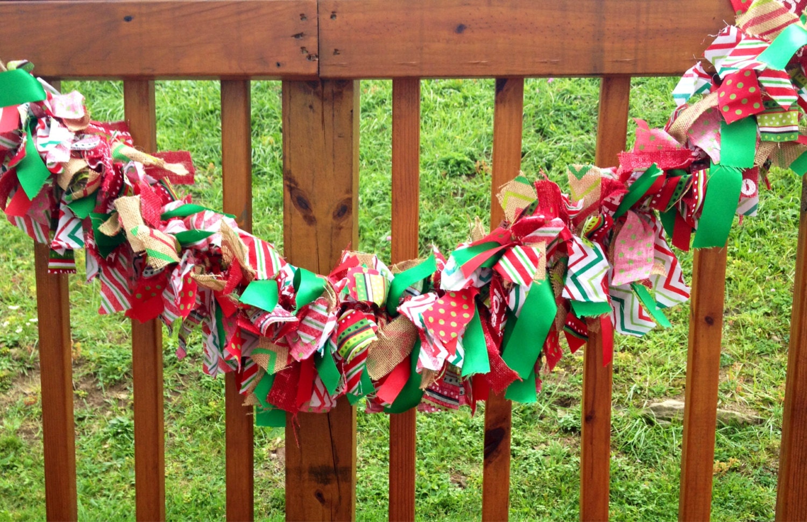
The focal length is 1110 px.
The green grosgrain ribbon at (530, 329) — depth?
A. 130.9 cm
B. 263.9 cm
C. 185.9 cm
A
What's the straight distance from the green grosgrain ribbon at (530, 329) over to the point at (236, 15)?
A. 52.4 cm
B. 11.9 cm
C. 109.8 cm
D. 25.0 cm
A
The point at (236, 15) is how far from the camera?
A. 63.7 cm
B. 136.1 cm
B
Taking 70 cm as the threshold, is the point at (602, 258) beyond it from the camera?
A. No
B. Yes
B
